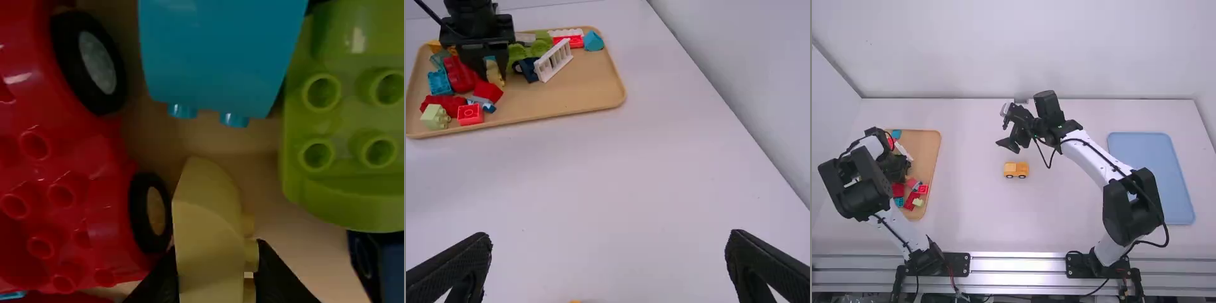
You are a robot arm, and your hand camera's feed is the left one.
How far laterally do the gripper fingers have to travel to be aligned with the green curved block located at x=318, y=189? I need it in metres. right: 0.027
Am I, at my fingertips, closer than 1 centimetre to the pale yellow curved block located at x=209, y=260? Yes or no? no
